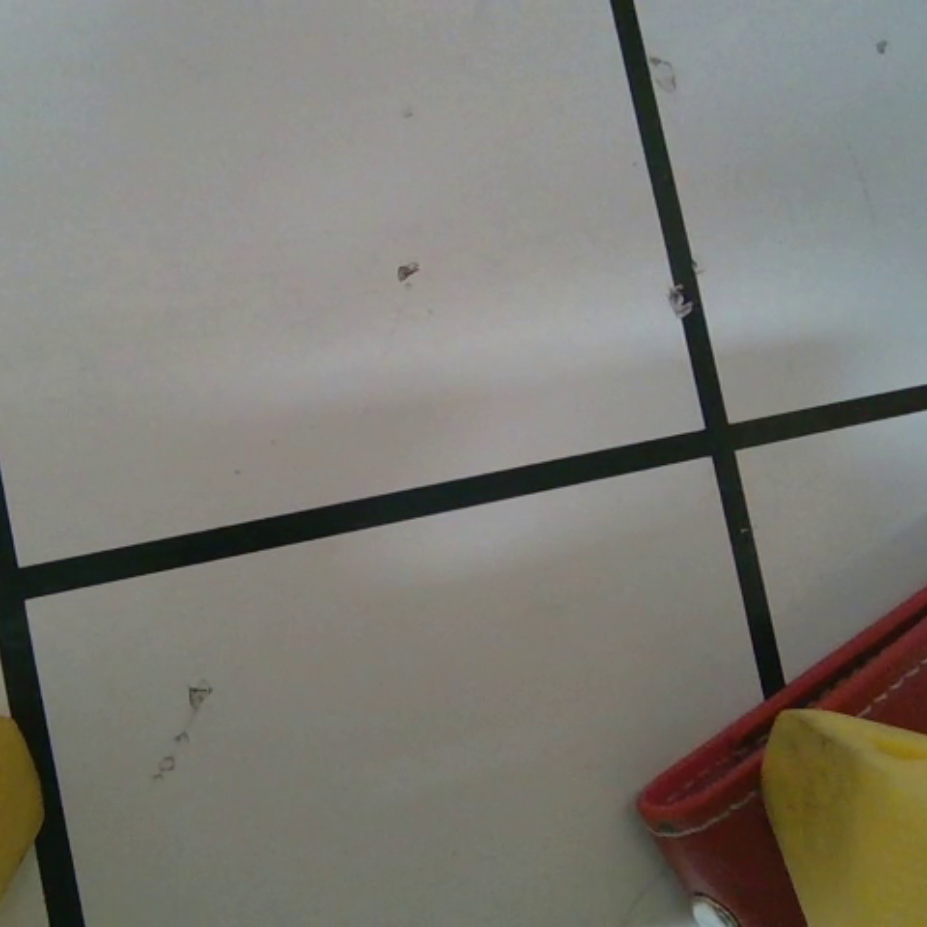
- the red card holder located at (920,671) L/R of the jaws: right
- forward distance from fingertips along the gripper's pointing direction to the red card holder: 0.4 inches
